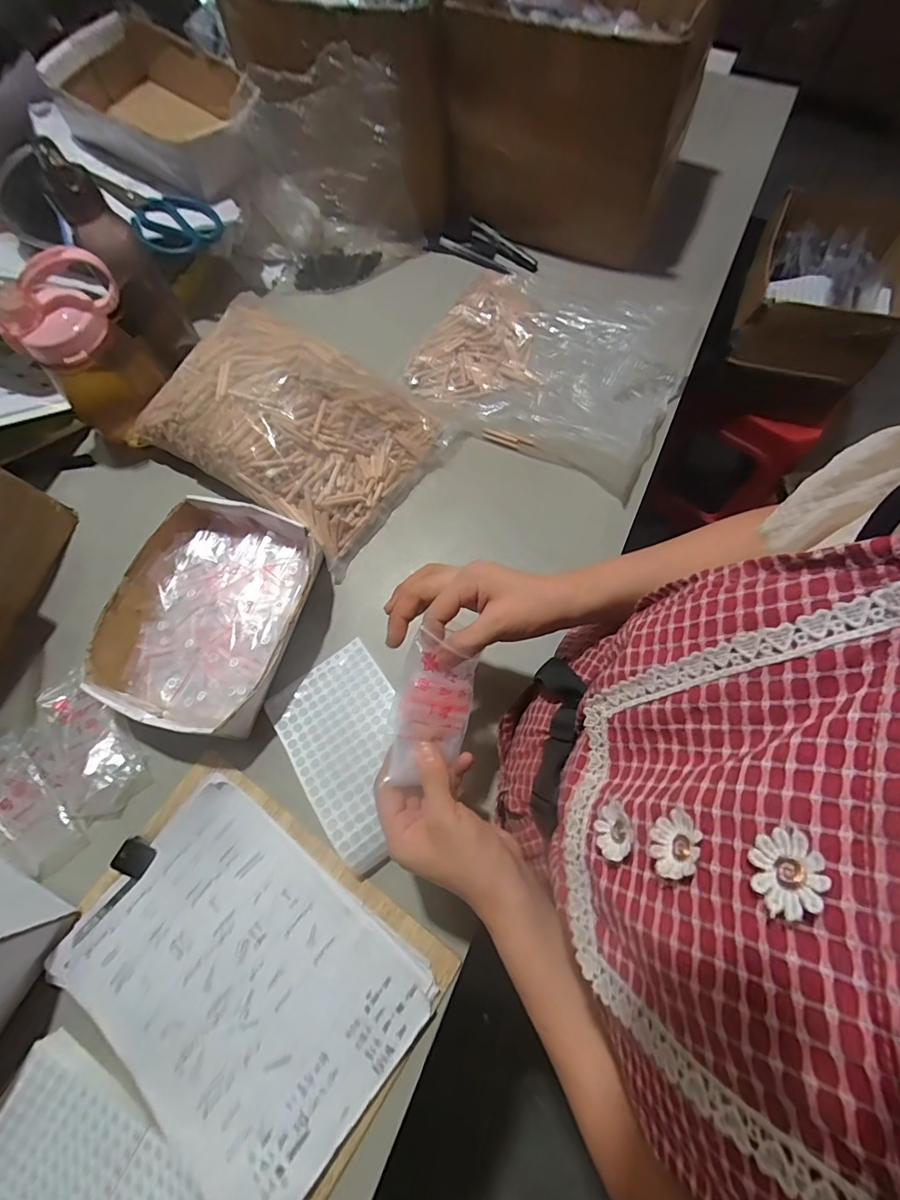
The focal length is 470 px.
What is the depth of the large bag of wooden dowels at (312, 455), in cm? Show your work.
Opposite edges: (186, 356), (399, 504)
Physical span ≈ 32.5 cm
Span in the image = √((399 − 186)² + (504 − 356)²) = 259 px
Depth = focal length × physical span / span in the image = 470 × 32.5 / 259 = 59.0 cm
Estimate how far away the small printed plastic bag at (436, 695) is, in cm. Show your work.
Opposite edges: (448, 634), (409, 788)
Physical span ≈ 12.8 cm
Span in the image = √((448 − 409)² + (788 − 634)²) = 159 px
Depth = focal length × physical span / span in the image = 470 × 12.8 / 159 = 37.8 cm
